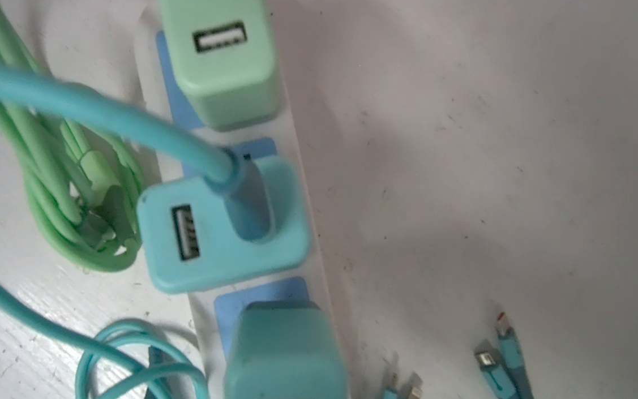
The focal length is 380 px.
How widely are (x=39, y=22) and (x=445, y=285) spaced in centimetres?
20.3

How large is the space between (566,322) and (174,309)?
17.6 centimetres

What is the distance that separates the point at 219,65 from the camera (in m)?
0.092

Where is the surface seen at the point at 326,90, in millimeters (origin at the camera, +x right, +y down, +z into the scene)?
(2, -44, 169)

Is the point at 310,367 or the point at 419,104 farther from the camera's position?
the point at 419,104

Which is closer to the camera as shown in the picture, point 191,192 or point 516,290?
point 191,192

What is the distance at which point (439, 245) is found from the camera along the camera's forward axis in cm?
17.3

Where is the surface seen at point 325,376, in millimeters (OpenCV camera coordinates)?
(1, 33, 75)

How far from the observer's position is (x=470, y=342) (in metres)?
0.174

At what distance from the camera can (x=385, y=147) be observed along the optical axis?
0.172 metres

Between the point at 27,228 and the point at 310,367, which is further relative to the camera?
the point at 27,228

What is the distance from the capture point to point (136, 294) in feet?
0.510

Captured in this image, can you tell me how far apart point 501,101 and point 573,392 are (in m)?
0.128

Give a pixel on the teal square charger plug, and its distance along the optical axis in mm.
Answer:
(283, 365), 74 mm

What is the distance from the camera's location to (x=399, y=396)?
0.169 meters

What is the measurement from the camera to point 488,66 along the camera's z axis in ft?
0.587

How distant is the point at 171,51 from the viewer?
3.61 inches

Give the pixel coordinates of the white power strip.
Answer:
(320,283)
